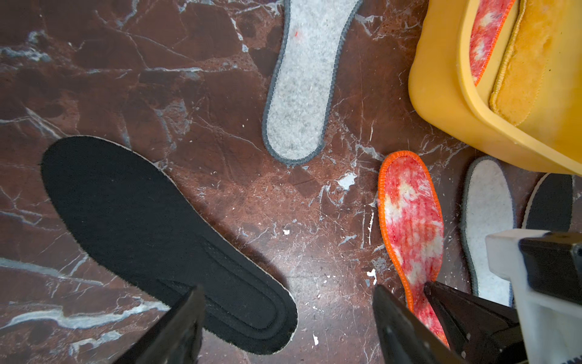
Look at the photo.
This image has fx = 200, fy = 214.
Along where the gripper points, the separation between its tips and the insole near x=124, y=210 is 0.071 m.
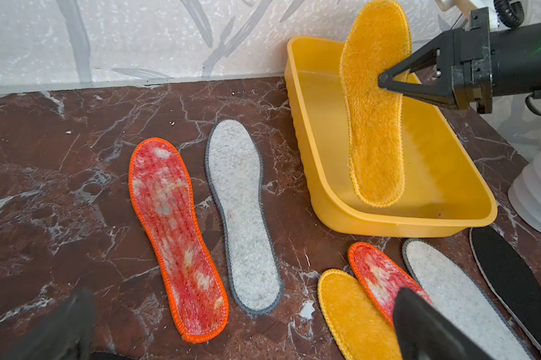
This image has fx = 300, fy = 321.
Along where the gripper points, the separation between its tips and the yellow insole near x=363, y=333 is 0.129 m.
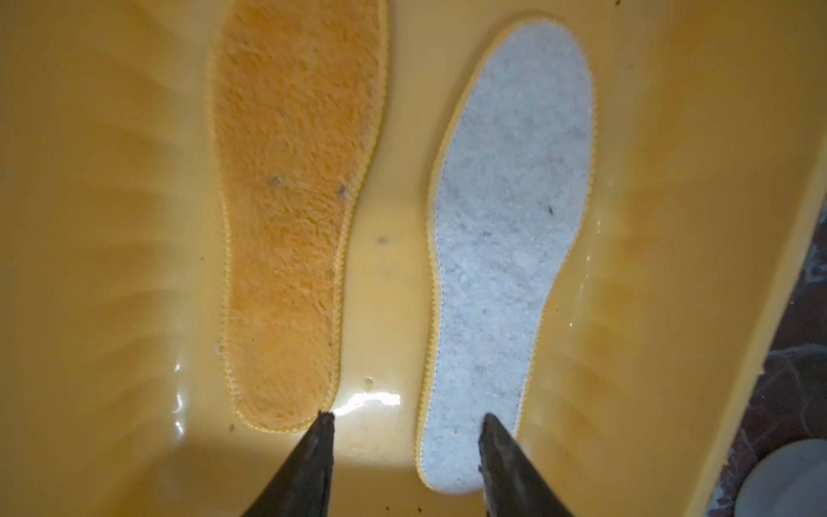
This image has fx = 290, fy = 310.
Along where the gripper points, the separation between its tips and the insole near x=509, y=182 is 0.083 m.
